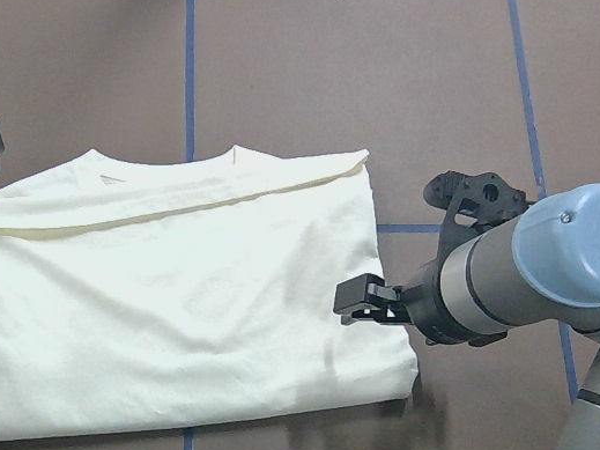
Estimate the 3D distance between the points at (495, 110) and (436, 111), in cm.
7.2
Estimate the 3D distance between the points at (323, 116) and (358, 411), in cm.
35.5
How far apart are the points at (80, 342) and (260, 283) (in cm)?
19.9
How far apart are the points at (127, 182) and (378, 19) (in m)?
0.387
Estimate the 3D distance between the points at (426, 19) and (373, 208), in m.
0.295
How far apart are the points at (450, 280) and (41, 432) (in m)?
0.422
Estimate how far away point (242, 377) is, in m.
0.822
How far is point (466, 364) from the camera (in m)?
0.849
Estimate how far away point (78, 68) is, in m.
0.975
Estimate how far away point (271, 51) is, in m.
0.984
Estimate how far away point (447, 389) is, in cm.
83.3
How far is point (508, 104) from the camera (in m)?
0.966
